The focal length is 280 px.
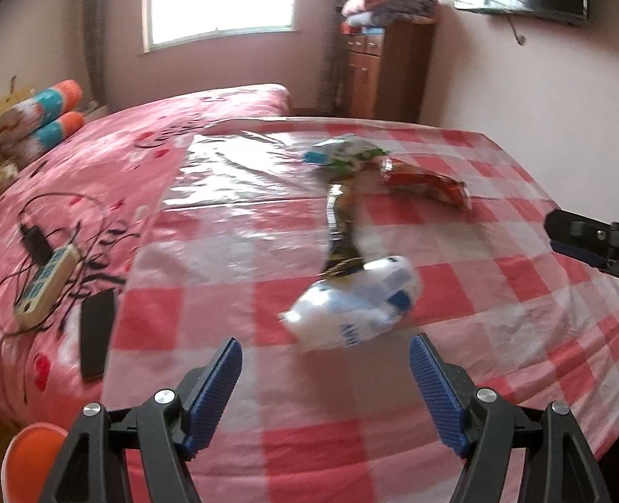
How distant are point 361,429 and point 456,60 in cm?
153.4

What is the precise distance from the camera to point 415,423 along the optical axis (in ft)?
0.438

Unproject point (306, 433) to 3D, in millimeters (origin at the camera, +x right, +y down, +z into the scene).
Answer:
(-3, 102, 132)

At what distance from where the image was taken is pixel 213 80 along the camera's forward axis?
6.988 ft

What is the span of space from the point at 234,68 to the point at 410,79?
1630 mm

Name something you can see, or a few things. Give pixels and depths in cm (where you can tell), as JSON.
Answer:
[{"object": "pink sheet", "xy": [102, 162], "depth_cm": 66.6}, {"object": "power strip", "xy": [46, 285]}, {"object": "black phone-like slab", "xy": [95, 334], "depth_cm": 25.9}, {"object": "long dark wrapper", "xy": [341, 230], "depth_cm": 22.1}, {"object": "red packet", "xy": [425, 183], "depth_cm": 28.6}]

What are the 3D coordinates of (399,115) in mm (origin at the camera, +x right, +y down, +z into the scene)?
(539, -844, 1501)

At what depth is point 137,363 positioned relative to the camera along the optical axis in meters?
0.155

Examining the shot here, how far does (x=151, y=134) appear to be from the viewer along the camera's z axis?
792mm

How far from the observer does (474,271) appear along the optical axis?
8.76 inches

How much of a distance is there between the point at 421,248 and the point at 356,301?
111 mm

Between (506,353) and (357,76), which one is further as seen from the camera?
(357,76)

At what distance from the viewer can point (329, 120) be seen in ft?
1.511

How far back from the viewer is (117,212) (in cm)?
46.4

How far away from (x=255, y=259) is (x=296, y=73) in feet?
8.426

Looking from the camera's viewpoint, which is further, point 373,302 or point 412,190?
point 412,190

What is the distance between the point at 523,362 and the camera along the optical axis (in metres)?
0.155

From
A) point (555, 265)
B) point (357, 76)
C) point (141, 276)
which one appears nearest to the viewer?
point (141, 276)
